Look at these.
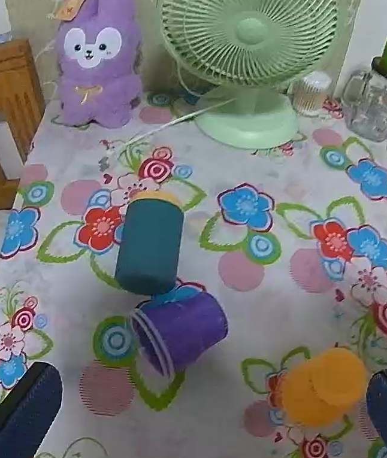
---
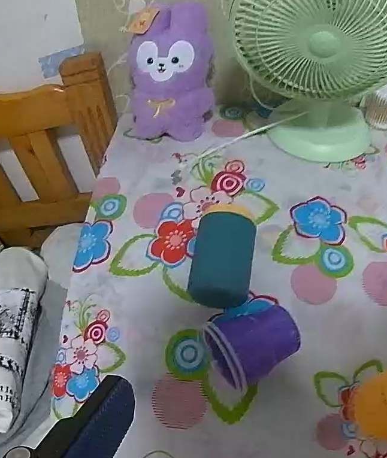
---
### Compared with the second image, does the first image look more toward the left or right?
Right.

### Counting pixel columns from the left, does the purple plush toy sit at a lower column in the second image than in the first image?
No.

